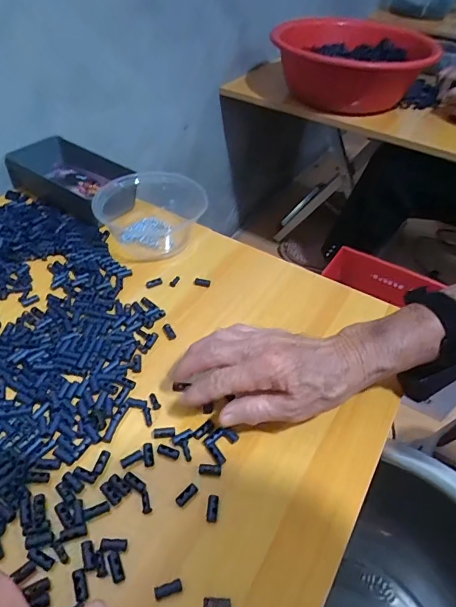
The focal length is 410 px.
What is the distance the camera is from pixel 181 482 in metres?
0.329

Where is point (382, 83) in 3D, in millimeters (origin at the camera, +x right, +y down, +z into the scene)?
(295, -422, 788)

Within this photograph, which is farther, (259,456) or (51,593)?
(259,456)

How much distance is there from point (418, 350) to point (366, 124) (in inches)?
26.21

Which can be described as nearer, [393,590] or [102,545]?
[102,545]

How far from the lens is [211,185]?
1271 mm

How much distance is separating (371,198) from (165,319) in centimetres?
79.8

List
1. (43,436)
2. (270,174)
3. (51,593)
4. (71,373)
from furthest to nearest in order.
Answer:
(270,174)
(71,373)
(43,436)
(51,593)

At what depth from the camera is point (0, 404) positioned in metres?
0.365

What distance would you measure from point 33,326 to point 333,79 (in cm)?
71.0

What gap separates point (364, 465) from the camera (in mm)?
344

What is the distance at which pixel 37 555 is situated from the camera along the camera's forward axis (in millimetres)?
286

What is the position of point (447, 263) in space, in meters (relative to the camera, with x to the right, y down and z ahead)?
(0.732, -0.135, 1.376)

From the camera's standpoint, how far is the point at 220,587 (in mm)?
282

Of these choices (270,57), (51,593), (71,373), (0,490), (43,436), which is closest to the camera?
(51,593)

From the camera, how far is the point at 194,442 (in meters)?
0.351

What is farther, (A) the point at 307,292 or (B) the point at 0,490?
(A) the point at 307,292

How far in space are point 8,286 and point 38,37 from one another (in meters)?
0.359

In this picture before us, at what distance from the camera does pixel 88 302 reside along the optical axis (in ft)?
1.485

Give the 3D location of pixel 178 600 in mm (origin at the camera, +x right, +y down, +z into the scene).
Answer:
(-33, 199, 275)

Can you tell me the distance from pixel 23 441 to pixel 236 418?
0.180 metres

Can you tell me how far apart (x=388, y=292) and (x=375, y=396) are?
69.7cm

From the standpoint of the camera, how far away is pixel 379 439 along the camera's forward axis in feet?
1.181
